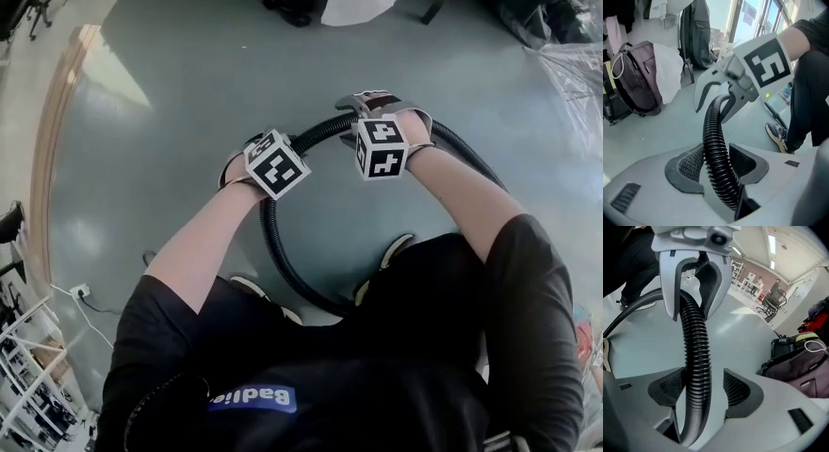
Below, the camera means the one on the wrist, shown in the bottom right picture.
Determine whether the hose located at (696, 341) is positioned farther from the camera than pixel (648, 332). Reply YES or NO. NO
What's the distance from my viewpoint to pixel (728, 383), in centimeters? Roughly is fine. around 8 centimeters
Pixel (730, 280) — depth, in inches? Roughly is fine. around 3 inches
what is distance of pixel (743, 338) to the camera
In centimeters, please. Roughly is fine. around 49 centimeters
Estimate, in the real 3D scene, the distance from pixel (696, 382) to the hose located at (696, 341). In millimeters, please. around 53 millimeters
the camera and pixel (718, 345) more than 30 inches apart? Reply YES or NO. NO
